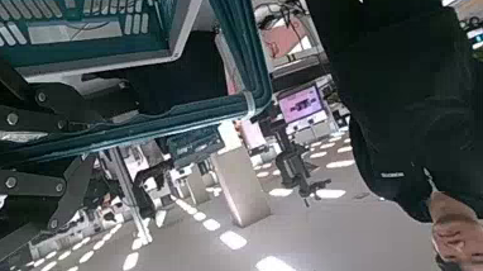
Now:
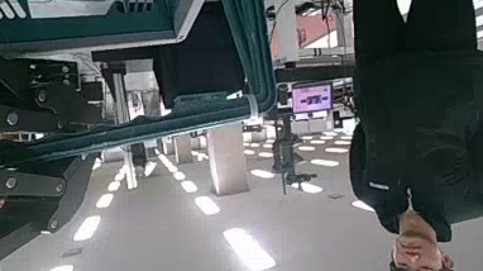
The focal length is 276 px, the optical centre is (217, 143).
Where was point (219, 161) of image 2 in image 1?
[234, 191]
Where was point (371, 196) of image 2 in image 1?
[387, 188]
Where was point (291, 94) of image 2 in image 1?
[278, 106]
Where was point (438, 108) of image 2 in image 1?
[424, 75]
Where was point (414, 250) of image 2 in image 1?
[454, 237]
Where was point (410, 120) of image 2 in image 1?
[400, 97]
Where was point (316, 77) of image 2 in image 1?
[298, 82]
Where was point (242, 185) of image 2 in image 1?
[263, 209]
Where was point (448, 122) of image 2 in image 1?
[440, 87]
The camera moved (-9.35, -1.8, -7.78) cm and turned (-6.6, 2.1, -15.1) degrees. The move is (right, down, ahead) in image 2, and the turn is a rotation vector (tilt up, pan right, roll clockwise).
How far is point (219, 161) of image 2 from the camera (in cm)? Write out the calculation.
Match in image 1: (234, 191)
Lens distortion: small
With the camera's turn undone = (234, 191) rotated by (6.6, -2.1, 15.1) degrees = (215, 160)
Shift in x = 215 - 219 = -4 px, too small to triangulate
Depth ≈ 618.1 cm
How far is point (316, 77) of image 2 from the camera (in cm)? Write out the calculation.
Match in image 1: (298, 82)
Lens distortion: small
With the camera's turn undone = (298, 82) rotated by (6.6, -2.1, 15.1) degrees = (307, 72)
Shift in x = 307 - 316 = -9 px, too small to triangulate
Depth ≈ 189.6 cm
